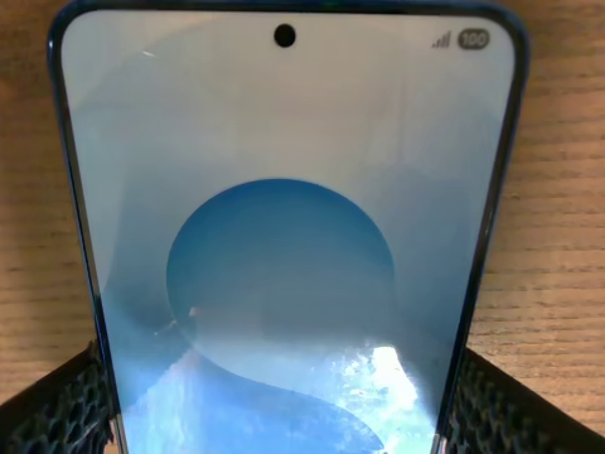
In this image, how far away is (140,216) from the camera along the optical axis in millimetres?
72

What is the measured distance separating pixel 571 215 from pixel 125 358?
0.096 m

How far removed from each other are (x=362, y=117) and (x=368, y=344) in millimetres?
45

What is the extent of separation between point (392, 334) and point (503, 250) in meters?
0.029

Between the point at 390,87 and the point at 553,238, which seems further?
the point at 553,238

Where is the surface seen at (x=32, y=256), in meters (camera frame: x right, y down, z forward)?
(-0.057, 0.006, 0.083)

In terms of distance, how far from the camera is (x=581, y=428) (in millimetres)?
64

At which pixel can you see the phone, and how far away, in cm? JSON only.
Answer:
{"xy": [279, 252], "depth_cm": 7.6}

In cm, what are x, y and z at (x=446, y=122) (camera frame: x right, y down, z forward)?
(2.3, -1.7, 6.8)

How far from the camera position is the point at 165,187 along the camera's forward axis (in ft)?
0.231

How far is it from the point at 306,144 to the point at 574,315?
0.239ft

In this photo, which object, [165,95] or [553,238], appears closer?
[165,95]

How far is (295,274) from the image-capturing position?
0.078 m

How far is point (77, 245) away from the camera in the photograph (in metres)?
0.082

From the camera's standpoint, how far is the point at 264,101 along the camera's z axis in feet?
0.215

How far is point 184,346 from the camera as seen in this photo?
0.083 m

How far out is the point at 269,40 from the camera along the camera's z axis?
62mm
